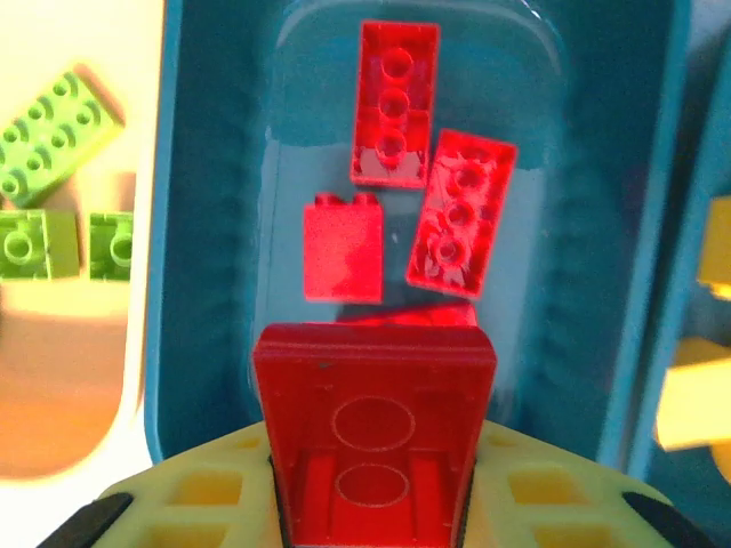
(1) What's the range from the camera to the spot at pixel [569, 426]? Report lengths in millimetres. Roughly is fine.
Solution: 173 mm
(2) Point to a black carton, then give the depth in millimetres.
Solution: I don't see the black carton anywhere in the frame.
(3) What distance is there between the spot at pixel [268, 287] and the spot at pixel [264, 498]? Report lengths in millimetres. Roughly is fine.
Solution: 159 mm
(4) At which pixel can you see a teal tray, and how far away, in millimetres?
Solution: [206, 228], 173 mm
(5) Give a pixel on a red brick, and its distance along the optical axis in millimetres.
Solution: [375, 434], 67 mm
